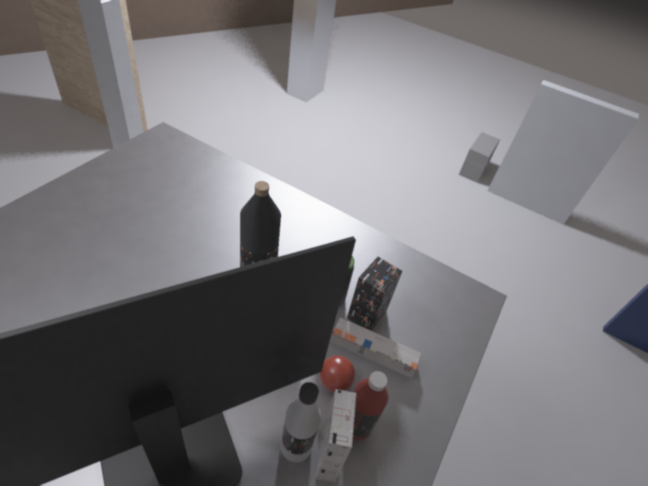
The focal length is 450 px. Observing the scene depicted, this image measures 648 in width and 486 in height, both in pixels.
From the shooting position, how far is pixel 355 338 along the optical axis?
3.254ft

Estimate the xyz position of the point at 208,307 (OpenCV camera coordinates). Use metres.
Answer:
(-0.136, 0.076, 0.526)

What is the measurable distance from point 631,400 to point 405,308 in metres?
1.519

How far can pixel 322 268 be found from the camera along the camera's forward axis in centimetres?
58.0

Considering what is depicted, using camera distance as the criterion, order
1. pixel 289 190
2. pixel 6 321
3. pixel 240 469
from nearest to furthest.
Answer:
1. pixel 240 469
2. pixel 6 321
3. pixel 289 190

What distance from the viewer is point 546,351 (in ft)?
6.847

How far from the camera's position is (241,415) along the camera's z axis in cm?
88.0

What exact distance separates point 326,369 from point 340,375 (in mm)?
32

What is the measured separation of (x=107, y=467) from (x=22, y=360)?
436mm

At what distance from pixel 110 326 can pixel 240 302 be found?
5.71 inches

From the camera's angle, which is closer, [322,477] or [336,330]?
[322,477]

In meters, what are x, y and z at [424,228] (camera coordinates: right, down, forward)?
(0.579, -0.086, 2.572)

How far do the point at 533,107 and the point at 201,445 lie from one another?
241.8 centimetres

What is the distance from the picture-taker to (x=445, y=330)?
1.087 meters

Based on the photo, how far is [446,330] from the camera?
1088 mm

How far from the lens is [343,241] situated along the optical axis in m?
0.563

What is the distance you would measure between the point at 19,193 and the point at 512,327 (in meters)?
2.592

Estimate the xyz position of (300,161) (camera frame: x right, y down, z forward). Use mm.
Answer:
(-152, -519, 2855)

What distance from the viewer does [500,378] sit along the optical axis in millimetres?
1953

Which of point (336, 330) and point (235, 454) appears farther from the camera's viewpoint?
point (336, 330)

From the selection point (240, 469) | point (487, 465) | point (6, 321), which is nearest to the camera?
point (240, 469)

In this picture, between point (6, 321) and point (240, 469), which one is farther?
point (6, 321)

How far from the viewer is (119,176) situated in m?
1.316
